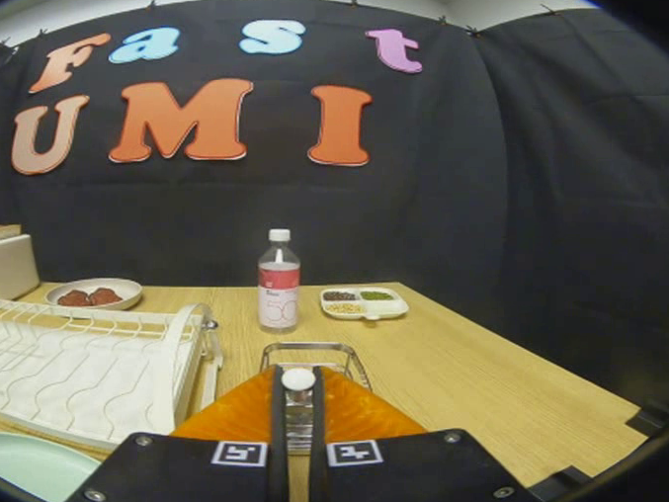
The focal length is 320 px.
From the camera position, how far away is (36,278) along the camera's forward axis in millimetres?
506

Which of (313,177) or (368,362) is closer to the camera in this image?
(368,362)

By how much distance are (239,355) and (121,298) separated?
1.065 feet

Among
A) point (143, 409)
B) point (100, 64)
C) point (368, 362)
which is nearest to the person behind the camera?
point (143, 409)

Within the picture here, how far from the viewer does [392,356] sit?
408 mm

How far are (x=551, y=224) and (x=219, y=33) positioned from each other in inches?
42.21

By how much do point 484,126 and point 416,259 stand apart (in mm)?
500

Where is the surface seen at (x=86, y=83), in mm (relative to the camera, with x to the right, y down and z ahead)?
(-648, -545, 571)

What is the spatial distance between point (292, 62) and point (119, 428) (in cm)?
91.2

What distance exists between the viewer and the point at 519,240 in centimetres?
84.3

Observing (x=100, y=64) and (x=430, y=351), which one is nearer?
(x=430, y=351)

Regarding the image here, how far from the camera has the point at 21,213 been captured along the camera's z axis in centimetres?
57.2

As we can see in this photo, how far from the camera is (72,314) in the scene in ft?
1.02

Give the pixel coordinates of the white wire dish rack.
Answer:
(62,365)

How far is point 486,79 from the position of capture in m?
0.81

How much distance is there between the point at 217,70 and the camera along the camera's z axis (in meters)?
0.67

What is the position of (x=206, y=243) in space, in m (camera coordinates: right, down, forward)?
(-0.302, -0.021, 0.723)

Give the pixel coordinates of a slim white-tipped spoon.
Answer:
(297, 380)

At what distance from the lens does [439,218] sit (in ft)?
2.77
